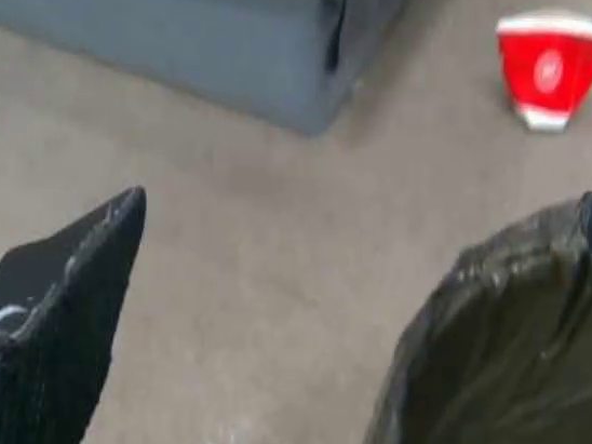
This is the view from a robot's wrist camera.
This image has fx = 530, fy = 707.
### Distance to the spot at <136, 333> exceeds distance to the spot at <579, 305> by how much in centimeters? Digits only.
29.3

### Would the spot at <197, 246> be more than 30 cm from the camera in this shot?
Yes.

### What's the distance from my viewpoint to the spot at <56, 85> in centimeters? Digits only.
82.3

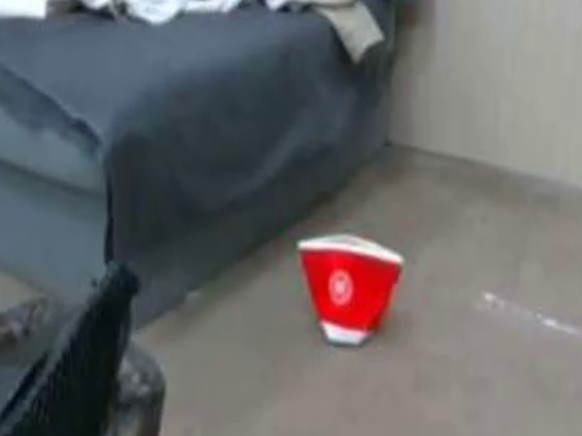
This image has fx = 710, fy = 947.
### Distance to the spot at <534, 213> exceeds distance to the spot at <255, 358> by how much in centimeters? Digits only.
29.2

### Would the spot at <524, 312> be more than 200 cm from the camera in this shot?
No.

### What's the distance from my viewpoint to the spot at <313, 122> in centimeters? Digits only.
124.5

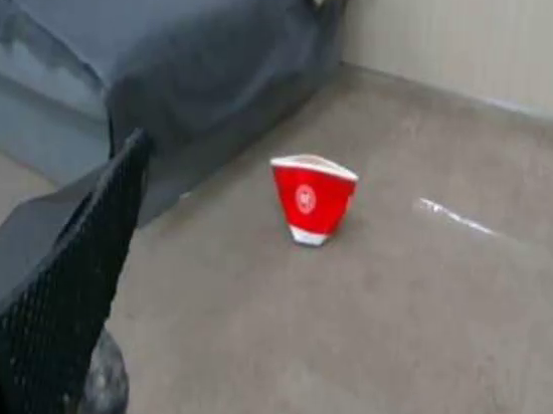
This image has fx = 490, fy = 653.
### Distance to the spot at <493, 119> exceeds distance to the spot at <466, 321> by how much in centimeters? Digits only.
42.3

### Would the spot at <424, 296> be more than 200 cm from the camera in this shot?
No.

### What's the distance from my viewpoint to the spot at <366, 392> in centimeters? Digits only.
64.9

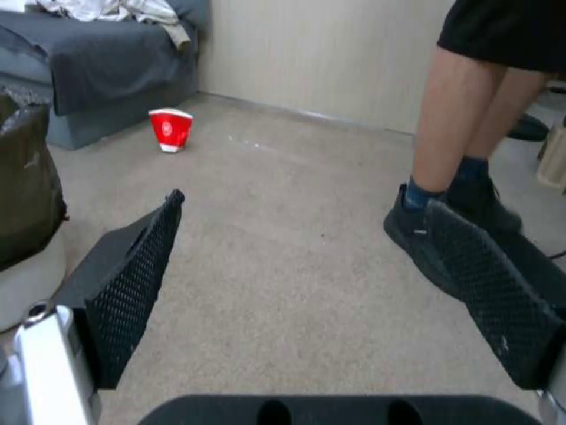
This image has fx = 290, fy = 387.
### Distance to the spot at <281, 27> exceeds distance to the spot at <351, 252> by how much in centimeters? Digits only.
67.2

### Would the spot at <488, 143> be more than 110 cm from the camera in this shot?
No.

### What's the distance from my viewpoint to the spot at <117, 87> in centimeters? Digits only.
102.3

